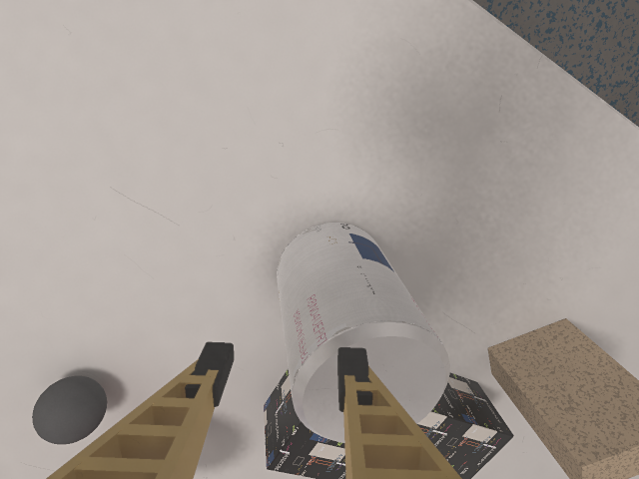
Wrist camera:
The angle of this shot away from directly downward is 28°.
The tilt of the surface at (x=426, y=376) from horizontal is 0°.
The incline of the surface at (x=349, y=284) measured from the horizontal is 90°.
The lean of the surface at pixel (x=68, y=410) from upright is 42°.
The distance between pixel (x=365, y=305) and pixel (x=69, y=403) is 20.7 cm.
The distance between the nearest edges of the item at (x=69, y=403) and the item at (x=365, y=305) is 13.9 cm.
